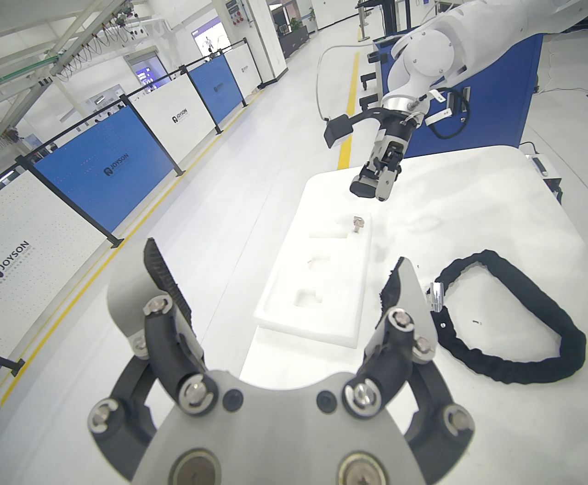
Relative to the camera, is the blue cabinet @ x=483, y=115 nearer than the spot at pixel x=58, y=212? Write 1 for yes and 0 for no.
1

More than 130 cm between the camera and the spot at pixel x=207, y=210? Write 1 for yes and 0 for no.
1

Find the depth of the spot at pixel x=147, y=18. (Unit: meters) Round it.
approx. 4.50 m

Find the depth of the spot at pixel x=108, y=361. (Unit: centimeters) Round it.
approx. 138 cm

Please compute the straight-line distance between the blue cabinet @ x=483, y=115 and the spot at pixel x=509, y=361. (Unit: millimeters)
approx. 1188 mm

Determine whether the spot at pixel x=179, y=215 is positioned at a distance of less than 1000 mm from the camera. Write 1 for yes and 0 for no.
0

